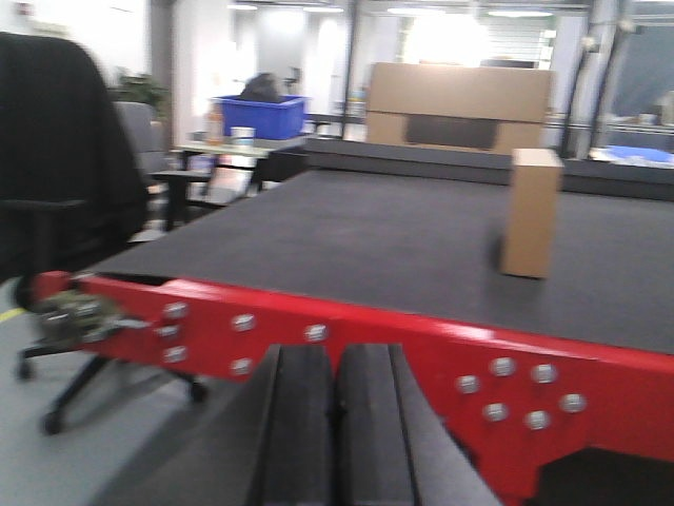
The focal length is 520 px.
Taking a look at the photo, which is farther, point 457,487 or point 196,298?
point 196,298

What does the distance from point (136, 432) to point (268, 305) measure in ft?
5.392

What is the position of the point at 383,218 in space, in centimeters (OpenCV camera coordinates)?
(10.6, -2.3, 94.4)

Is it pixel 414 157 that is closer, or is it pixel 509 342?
pixel 509 342

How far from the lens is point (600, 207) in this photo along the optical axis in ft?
4.004

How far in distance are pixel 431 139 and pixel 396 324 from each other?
1.727 meters

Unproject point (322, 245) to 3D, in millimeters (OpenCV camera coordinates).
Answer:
(-4, 20, 772)

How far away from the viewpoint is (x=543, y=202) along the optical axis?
2.101 ft

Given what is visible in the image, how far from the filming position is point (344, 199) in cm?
107.7

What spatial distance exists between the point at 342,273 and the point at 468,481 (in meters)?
0.583

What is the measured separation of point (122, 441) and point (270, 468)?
205.4 centimetres

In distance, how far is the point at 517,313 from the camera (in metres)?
0.558

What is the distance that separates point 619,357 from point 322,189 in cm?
79.6

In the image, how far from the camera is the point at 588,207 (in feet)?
3.981

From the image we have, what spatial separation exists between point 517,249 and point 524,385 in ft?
0.730

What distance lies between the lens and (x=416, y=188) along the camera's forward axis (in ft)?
4.481

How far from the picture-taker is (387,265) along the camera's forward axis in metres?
0.691

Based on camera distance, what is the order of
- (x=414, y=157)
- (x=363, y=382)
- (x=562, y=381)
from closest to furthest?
(x=363, y=382), (x=562, y=381), (x=414, y=157)

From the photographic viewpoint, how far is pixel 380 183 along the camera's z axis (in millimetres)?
1347

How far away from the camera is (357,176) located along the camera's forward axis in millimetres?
1427

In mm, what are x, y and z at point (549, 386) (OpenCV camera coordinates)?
(202, 140, 474)

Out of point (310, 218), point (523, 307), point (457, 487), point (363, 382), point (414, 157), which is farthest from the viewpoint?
point (414, 157)

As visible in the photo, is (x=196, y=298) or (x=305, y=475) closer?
(x=305, y=475)
